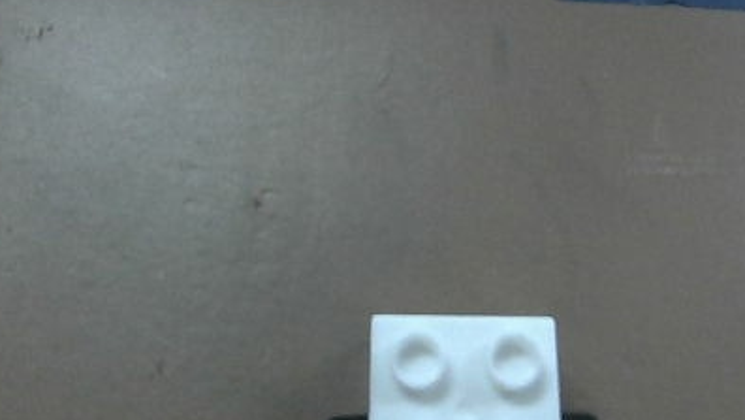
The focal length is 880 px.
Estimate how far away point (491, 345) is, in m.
0.150
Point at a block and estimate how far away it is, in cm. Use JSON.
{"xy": [461, 387], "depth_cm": 15.0}
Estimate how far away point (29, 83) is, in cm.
18.9
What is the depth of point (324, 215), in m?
0.180
